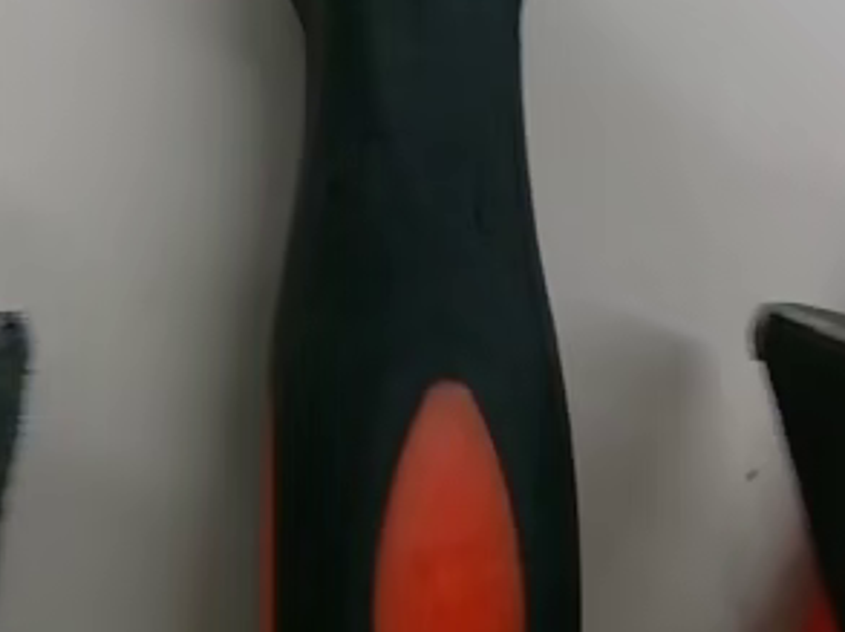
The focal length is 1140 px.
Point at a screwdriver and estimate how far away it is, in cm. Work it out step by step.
Location: (419, 497)
Opposite edges: (281, 297), (546, 297)
Size in pixels = 546 - 281 = 265 px
True size: about 2.2 cm
Depth = focal length * true size / size in pixels = 1140 * 2.2 / 265 = 9.5 cm
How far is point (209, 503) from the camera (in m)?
0.101
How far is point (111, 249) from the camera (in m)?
0.102
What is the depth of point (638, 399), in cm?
10.7
